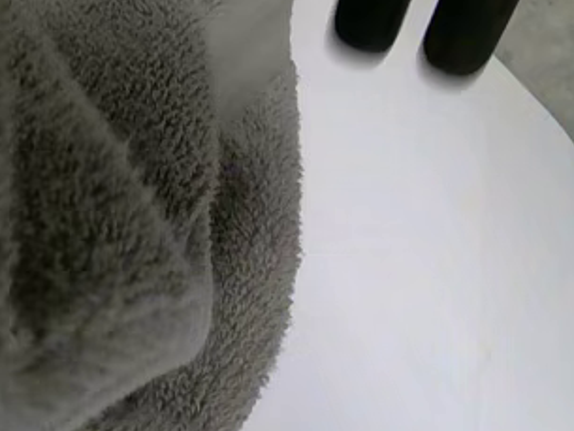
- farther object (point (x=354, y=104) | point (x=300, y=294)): point (x=354, y=104)
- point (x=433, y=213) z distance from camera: 13.5 in
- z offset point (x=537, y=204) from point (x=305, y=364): 10.0 in
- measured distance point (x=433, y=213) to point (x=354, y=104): 2.4 in
